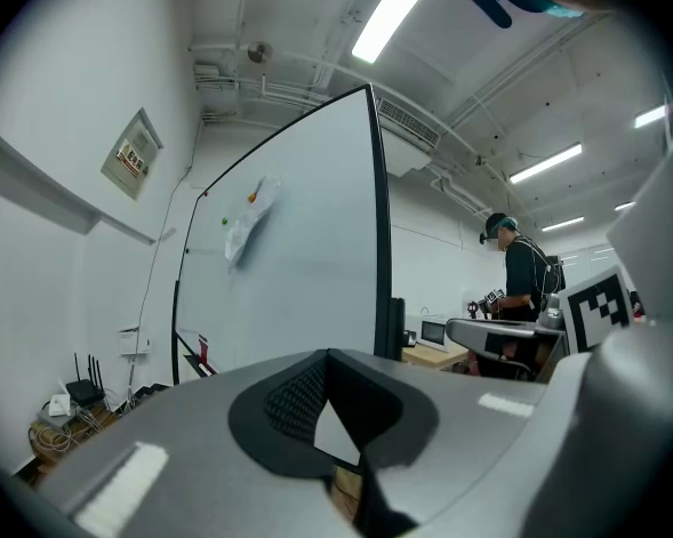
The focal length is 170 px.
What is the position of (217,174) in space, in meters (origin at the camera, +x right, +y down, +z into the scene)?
(-1.320, -1.066, 1.539)

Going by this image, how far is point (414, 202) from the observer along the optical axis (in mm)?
2579

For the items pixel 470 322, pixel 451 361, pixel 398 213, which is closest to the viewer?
pixel 470 322

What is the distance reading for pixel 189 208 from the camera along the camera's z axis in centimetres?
139.7

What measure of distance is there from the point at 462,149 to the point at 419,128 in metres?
1.689

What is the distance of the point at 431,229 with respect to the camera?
2.709 m

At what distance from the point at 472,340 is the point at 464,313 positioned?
379.4cm

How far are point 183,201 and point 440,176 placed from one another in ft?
10.997

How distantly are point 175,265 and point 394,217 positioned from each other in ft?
8.993

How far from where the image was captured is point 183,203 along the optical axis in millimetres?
1362

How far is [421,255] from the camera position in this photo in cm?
253.9

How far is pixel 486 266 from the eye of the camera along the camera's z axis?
141.52 inches

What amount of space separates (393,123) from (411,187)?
48.76 inches

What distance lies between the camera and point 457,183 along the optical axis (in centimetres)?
240.8

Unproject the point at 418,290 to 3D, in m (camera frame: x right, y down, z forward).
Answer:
(1.239, 0.328, 2.466)

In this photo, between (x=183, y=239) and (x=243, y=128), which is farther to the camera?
(x=243, y=128)

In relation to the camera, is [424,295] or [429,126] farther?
[424,295]

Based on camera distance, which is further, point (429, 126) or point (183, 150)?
point (429, 126)

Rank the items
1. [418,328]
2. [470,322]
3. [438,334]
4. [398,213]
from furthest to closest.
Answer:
[398,213] > [418,328] > [438,334] > [470,322]

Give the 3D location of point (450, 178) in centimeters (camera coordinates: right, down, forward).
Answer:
(183.2, -142.8, 229.6)

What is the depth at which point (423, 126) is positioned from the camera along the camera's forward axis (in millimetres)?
1592

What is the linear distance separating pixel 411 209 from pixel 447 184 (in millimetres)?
790

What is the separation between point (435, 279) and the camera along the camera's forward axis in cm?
266.4
